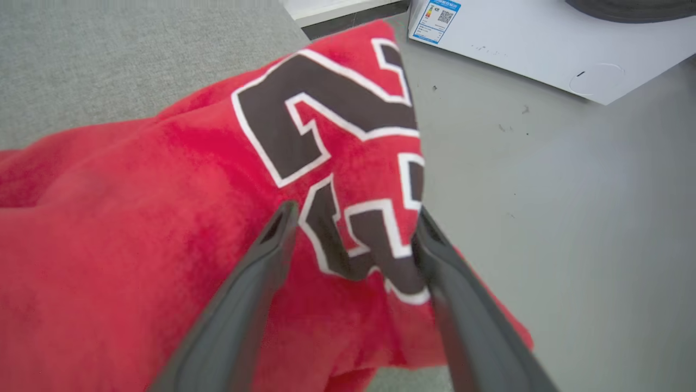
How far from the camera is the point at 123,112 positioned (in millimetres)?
124

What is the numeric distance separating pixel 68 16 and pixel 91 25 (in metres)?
0.015

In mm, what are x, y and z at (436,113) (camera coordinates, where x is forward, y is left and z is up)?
(540, -184, 162)

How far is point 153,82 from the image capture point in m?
0.134

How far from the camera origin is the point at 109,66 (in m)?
0.131

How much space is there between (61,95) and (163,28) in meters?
0.065

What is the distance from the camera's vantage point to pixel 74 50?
0.130 metres

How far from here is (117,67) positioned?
0.132 m

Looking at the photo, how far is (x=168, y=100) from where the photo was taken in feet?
0.434

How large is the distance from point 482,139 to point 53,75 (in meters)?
0.592

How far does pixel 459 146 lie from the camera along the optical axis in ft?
1.717

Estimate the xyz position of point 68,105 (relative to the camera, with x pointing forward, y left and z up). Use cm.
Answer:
(11.9, 13.1, 4.1)

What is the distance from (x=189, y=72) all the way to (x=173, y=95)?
0.018m

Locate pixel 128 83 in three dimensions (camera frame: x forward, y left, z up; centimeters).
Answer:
(13.0, 11.0, 5.5)

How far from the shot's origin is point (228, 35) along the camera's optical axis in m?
0.162

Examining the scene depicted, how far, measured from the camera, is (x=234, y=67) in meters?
0.152

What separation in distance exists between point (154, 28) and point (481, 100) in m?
0.587

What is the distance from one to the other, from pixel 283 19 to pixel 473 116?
1.557 feet
